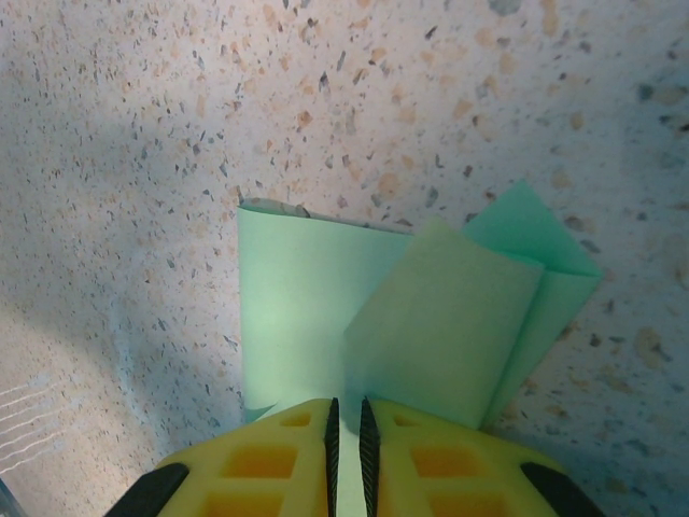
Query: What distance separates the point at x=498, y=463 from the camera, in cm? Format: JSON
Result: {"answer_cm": 6.3}
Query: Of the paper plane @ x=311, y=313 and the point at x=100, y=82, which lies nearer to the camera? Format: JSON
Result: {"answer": "paper plane @ x=311, y=313"}
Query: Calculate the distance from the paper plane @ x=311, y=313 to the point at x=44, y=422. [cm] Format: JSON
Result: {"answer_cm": 30.5}
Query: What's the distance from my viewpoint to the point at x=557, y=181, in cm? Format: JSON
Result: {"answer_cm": 6.0}
